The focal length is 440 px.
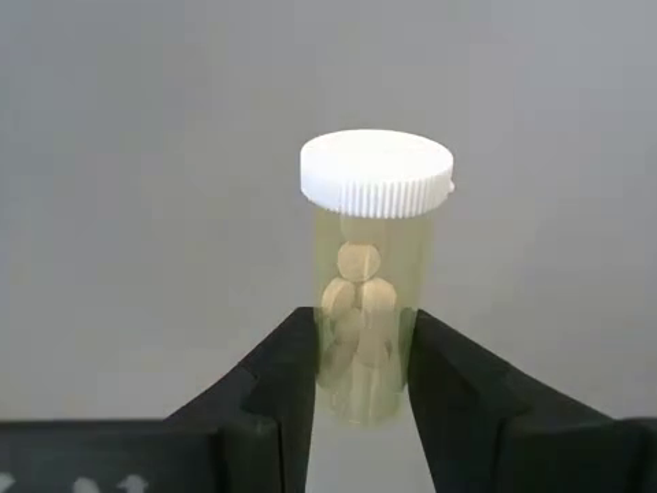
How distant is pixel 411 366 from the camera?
9.4cm

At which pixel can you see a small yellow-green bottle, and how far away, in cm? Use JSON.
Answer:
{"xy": [360, 289], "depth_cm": 8.0}

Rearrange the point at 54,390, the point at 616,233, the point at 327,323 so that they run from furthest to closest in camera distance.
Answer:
1. the point at 616,233
2. the point at 54,390
3. the point at 327,323

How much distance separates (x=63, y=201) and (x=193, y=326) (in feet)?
0.210

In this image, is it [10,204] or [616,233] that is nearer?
[10,204]

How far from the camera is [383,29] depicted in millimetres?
156

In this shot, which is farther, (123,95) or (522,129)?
(522,129)

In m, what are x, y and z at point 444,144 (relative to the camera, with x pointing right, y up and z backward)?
(0.045, 0.039, -0.173)

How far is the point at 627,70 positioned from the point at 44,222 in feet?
0.754

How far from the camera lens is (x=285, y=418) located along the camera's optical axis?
6.3cm

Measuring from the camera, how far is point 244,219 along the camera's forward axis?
0.538ft

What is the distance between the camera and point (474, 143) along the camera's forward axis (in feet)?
0.574

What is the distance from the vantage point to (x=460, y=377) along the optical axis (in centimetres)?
7.1

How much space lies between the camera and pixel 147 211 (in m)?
0.156

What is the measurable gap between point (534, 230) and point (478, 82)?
0.068m

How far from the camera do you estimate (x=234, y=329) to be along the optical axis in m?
0.175

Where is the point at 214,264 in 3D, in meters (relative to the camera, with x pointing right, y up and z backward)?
(-0.043, -0.007, -0.166)

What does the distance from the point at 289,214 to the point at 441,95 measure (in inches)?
2.85
